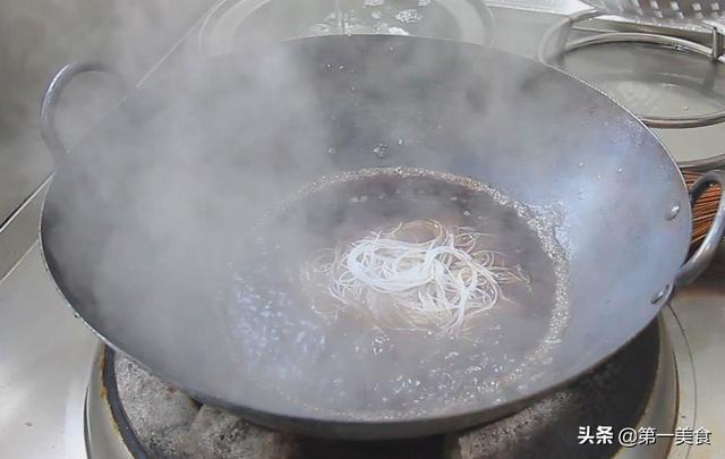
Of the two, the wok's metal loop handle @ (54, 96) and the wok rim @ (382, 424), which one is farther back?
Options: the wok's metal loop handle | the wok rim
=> the wok's metal loop handle
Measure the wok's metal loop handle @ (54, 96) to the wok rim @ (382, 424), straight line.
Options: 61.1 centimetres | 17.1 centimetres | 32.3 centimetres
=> 32.3 centimetres
